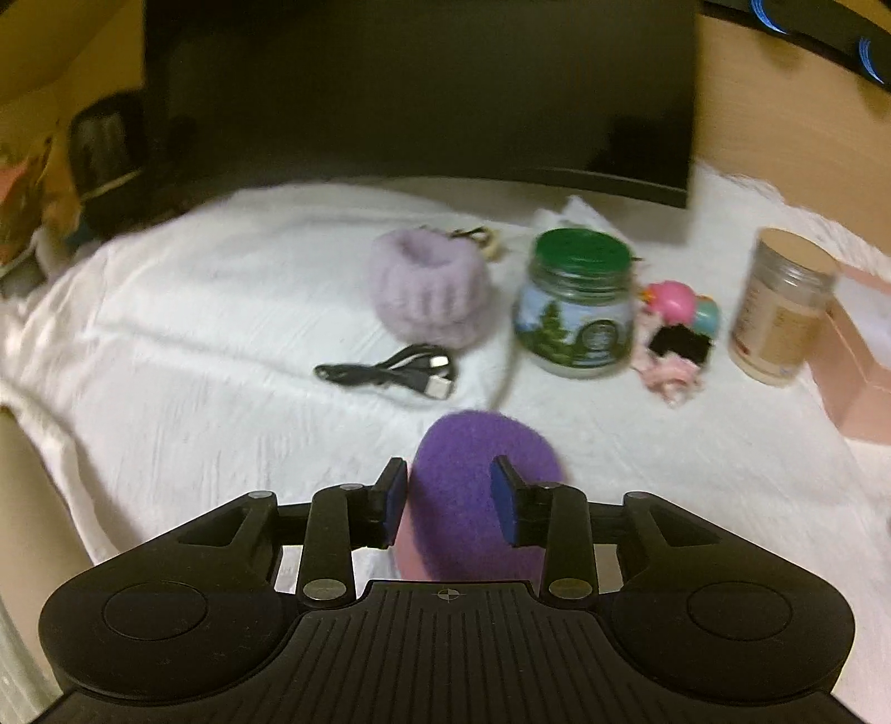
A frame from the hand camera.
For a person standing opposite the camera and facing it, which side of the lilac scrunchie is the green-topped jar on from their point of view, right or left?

left

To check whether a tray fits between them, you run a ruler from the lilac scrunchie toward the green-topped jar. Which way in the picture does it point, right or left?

right

